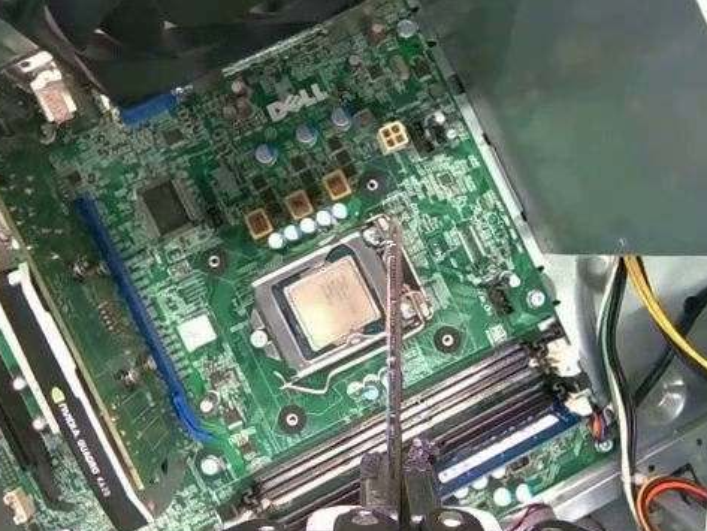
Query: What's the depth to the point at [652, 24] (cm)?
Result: 13.6 cm
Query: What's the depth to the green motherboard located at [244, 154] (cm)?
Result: 25.4 cm
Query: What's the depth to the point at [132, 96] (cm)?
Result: 19.0 cm
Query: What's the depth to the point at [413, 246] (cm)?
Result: 25.9 cm
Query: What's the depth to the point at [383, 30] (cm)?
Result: 24.9 cm
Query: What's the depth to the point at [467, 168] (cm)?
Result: 26.1 cm
